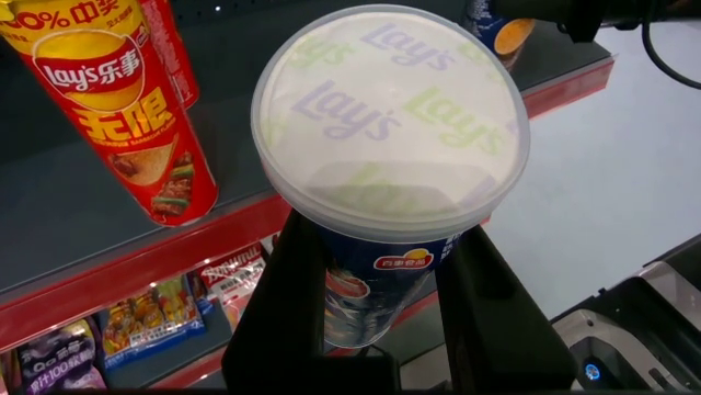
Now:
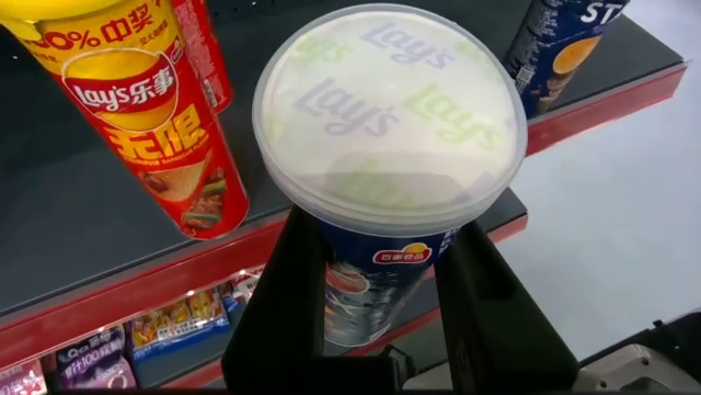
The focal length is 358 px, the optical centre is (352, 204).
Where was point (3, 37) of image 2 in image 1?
out of view
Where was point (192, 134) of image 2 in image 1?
[159, 116]
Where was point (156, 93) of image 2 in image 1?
[123, 74]
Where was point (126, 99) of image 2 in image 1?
[95, 79]
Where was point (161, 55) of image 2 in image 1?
[127, 38]
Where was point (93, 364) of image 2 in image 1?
[62, 376]
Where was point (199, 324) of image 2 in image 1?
[173, 328]
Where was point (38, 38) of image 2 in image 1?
[11, 19]
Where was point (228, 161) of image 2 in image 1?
[195, 147]
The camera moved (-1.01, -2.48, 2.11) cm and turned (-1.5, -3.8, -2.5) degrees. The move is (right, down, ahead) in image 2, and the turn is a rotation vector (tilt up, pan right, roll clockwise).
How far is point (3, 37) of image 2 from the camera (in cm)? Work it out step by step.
Match in image 1: out of view, so can't triangulate
Estimated depth ≈ 37.2 cm
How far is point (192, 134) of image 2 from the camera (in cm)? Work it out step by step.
Match in image 1: (159, 116)
Lens distortion: small
With the camera's turn undone = (159, 116) rotated by (1.5, 3.8, 2.5) degrees = (191, 101)
Disparity in y = 101 - 134 = -33 px
Pixels from centre = 101 - 204 = -103 px
Depth = (focal length × move down - pixels from centre × move ahead) / disparity = (358 × (-2.48) - (-103) × 2.11) / (-33) = (-887.84 - (-217.33)) / (-33) = -670.51 / (-33) = 20.3 cm
